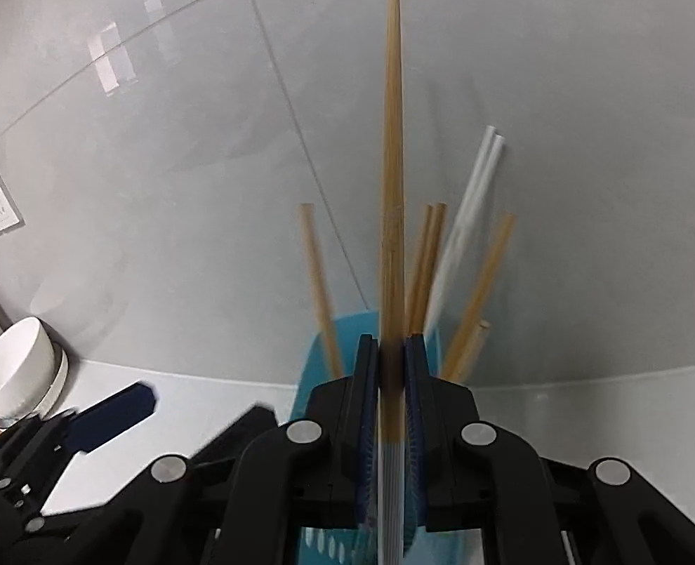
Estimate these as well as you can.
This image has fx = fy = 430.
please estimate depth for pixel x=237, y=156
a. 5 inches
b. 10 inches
b
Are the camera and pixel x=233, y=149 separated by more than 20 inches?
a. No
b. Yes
a
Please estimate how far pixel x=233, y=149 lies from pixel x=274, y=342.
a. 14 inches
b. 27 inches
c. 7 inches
c
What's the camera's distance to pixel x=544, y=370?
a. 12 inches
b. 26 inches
a
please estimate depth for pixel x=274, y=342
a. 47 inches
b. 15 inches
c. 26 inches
b
